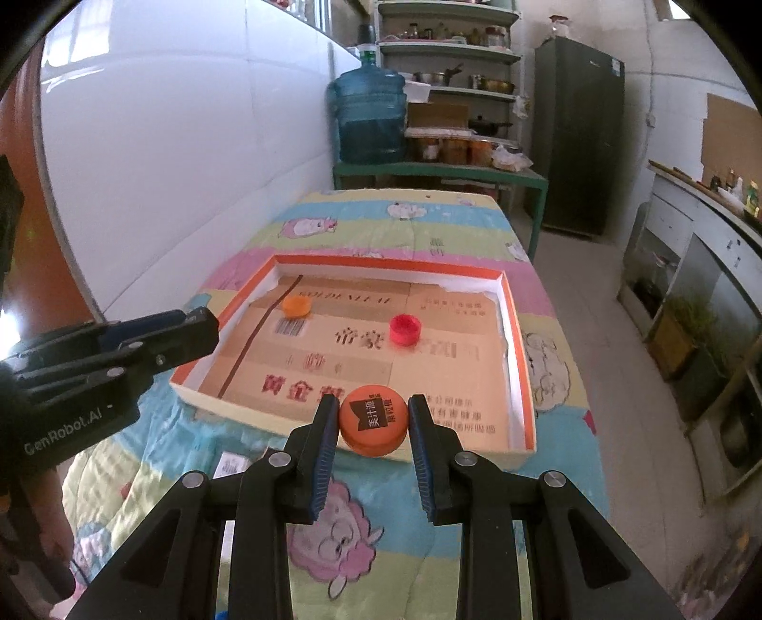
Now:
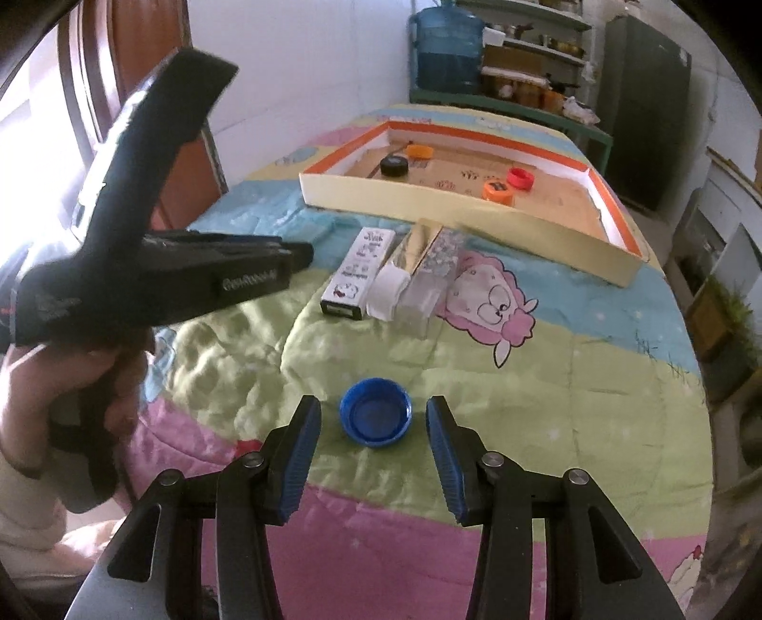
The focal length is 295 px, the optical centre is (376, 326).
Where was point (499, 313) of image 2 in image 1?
[339, 548]
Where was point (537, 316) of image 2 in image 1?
[380, 547]
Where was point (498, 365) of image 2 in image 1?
[331, 598]
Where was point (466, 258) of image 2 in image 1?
hidden
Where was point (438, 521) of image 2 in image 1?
out of view
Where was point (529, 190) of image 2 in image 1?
[415, 343]
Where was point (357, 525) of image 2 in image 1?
out of view
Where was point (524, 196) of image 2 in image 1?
[406, 354]
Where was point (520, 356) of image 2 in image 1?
[354, 590]
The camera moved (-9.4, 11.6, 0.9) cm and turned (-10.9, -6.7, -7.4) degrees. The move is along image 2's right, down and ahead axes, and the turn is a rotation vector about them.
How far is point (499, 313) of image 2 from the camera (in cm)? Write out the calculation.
Match in image 1: (339, 548)
Lens distortion: too large to triangulate
Estimated depth ≈ 16.6 cm
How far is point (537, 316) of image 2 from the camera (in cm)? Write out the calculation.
Match in image 1: (380, 547)
Lens distortion: too large to triangulate
Estimated depth ≈ 16.2 cm
